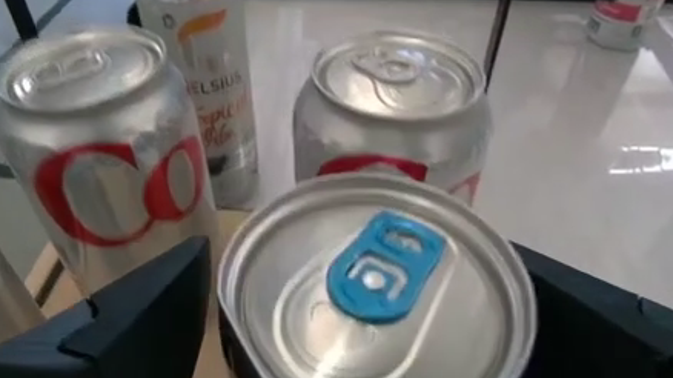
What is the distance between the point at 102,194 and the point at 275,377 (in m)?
0.11

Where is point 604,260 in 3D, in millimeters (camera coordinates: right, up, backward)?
(171, -46, -332)

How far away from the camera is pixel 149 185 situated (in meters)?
0.16

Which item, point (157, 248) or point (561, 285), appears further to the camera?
point (157, 248)

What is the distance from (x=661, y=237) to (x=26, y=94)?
1.249 ft

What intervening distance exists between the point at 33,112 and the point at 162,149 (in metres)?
0.04

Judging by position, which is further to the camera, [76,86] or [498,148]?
[498,148]

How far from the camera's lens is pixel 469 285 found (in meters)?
0.08

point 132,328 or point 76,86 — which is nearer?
point 132,328

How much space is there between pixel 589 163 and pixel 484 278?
0.37 m

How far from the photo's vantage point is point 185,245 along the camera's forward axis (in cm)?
9.9

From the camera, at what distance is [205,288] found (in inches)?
3.78

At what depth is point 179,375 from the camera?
0.09 metres

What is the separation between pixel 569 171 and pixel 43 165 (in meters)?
0.37

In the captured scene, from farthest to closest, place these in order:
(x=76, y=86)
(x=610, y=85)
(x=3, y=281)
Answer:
(x=610, y=85) > (x=76, y=86) > (x=3, y=281)

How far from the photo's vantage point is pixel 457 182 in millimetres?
150

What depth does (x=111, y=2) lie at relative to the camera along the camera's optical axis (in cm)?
241.6

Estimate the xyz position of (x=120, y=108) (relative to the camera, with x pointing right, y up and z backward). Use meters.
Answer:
(-0.065, 0.024, -0.145)

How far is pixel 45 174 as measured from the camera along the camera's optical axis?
0.477 ft

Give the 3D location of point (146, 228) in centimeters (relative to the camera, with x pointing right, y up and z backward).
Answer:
(-6.5, -1.3, -16.8)

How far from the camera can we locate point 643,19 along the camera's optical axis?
51.0cm

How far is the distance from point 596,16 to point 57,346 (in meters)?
0.61

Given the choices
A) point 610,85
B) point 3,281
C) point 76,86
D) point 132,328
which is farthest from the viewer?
point 610,85
